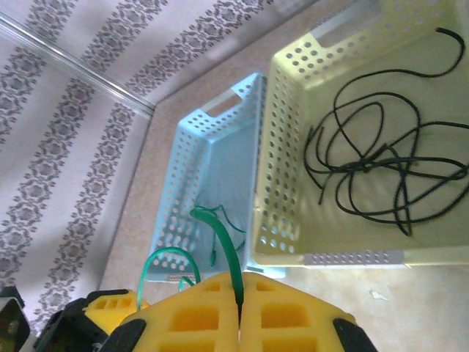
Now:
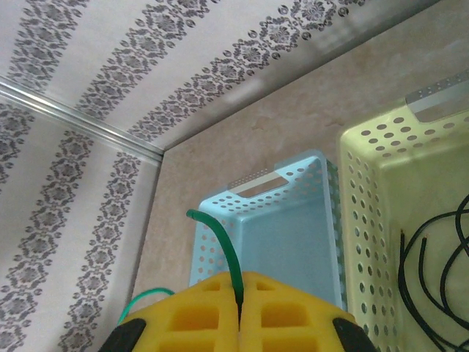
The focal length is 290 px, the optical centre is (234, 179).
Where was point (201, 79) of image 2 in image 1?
[188, 35]
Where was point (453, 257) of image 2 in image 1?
[334, 136]
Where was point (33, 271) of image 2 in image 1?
[39, 189]
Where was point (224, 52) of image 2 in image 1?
[206, 11]
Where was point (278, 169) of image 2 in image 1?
[233, 86]
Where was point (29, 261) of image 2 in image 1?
[37, 180]
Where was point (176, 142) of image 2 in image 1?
[167, 97]
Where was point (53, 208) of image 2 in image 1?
[58, 141]
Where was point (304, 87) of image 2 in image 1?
[267, 42]
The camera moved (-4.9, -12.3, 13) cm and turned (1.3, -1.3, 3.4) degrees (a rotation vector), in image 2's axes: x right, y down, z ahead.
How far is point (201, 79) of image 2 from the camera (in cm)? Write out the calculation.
Match in image 1: (188, 35)
Lens distortion: small
Corrected for the turn = (188, 35) rotated by (-1.3, 1.3, -3.4) degrees = (187, 46)
Parallax in y = 46 - 79 = -33 px
Pixels from centre = 46 - 179 = -133 px
Depth = (focal length * move down - pixels from centre * move ahead) / parallax = (290 * (-12.3) - (-133) * 13) / (-33) = (-3567 - (-1729)) / (-33) = -1838 / (-33) = 55.7 cm
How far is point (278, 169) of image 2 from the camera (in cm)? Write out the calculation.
Match in image 1: (233, 86)
Lens distortion: small
Corrected for the turn = (233, 86) rotated by (-1.3, 1.3, -3.4) degrees = (234, 93)
Parallax in y = 93 - 169 = -76 px
Pixels from centre = 93 - 179 = -86 px
Depth = (focal length * move down - pixels from centre * move ahead) / parallax = (290 * (-12.3) - (-86) * 13) / (-76) = (-3567 - (-1118)) / (-76) = -2449 / (-76) = 32.2 cm
